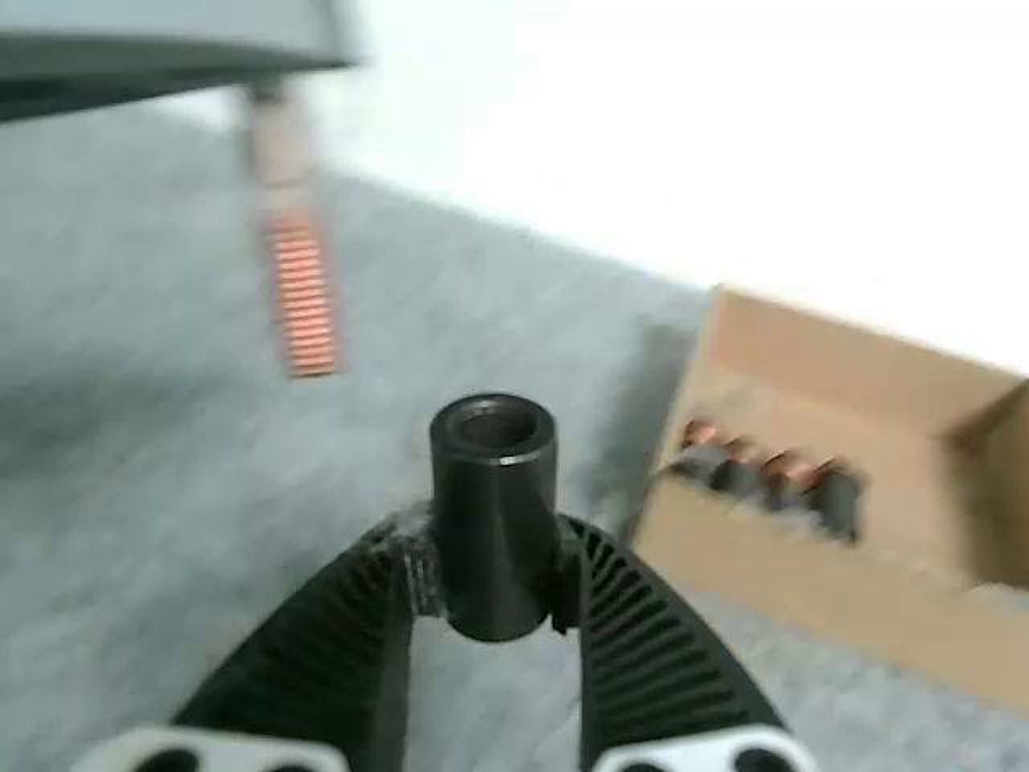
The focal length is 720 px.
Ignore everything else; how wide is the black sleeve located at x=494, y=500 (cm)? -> Around 2.0 centimeters.
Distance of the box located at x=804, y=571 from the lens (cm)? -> Around 23.5 centimeters.
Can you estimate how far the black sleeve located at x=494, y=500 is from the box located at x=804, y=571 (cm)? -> Around 16.7 centimeters.
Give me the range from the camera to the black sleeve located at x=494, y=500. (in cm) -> Around 10.4 centimeters.
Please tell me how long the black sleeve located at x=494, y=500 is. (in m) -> Around 0.040 meters.
